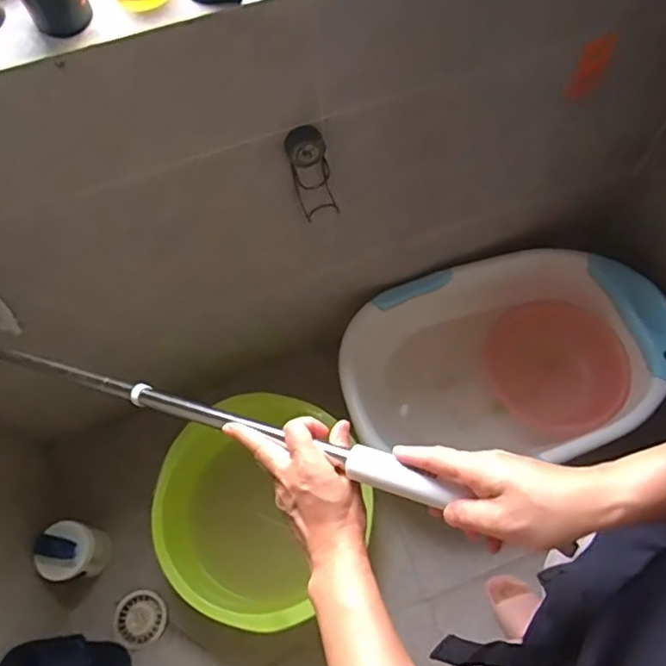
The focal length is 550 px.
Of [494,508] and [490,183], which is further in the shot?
[490,183]

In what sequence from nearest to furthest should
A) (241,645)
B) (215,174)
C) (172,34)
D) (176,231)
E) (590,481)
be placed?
(590,481), (172,34), (215,174), (176,231), (241,645)

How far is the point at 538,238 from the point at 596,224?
0.136 m

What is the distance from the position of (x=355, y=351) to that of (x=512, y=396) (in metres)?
0.383

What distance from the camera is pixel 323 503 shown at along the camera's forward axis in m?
0.449

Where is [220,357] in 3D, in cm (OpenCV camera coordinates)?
(-25.9, 5.4, 129.6)

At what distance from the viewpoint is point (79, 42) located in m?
0.603

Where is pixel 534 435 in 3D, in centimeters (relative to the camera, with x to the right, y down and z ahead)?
(46.6, 23.4, 127.1)

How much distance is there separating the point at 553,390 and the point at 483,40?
2.550 ft

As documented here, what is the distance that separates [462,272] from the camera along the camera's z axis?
1.329 metres

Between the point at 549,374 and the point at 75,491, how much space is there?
113.0 centimetres

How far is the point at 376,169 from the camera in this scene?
1044 millimetres

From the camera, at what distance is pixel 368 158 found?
1015 mm

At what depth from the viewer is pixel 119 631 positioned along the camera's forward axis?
1216 millimetres

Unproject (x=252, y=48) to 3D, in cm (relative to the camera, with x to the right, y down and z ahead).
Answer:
(-9.8, -35.3, 67.9)

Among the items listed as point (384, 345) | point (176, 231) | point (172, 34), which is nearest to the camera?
point (172, 34)

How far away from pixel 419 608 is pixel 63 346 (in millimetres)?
927

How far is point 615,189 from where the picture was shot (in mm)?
1234

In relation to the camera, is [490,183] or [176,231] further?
[490,183]

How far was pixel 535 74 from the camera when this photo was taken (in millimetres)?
993

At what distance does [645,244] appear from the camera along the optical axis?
4.135 ft

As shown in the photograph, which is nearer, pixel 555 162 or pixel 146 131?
pixel 146 131

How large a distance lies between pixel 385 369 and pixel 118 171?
761 millimetres
